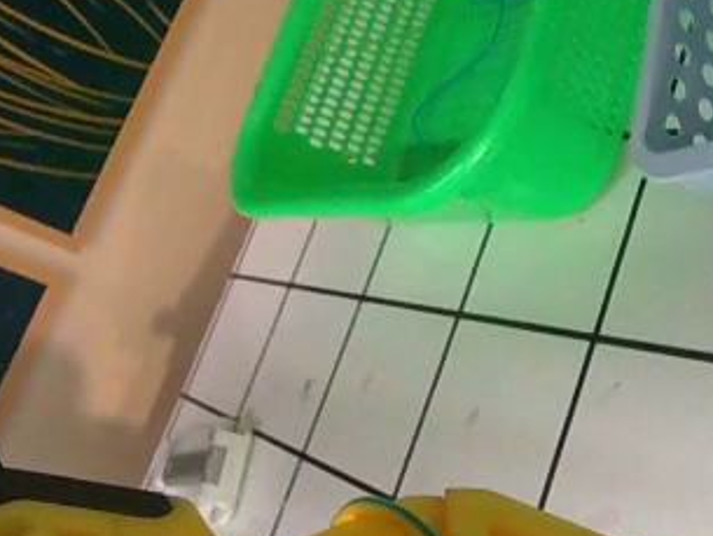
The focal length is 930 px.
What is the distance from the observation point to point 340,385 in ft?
1.828

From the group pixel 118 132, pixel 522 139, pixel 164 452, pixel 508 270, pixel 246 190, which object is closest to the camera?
pixel 522 139

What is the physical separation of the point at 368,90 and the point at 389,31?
4.3 cm

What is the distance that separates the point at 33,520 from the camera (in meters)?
0.142

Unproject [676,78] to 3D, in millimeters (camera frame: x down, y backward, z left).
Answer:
(-67, -316, -113)

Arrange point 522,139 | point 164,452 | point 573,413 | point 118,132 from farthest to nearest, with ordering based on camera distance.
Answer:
point 118,132 → point 164,452 → point 573,413 → point 522,139

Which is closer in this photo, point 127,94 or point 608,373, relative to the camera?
point 608,373

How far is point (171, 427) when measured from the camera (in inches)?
28.92

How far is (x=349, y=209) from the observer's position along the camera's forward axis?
0.425m

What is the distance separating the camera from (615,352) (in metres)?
0.389

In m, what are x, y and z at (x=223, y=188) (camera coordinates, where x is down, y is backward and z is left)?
(-0.071, -0.826, 0.117)

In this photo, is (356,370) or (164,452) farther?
(164,452)

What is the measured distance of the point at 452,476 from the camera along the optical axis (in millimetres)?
444

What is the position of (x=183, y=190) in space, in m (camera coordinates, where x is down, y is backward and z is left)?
(-0.068, -0.808, 0.148)

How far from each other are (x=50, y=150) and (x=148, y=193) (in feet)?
0.282

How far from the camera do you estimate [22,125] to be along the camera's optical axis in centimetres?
74.2

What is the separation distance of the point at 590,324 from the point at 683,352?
54 millimetres

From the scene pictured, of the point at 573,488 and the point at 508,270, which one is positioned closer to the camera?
the point at 573,488

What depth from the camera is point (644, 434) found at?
361 mm

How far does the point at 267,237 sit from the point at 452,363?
28.3 cm

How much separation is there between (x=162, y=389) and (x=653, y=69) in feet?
1.945

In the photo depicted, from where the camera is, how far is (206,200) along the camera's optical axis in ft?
2.687

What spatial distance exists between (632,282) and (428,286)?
147 millimetres
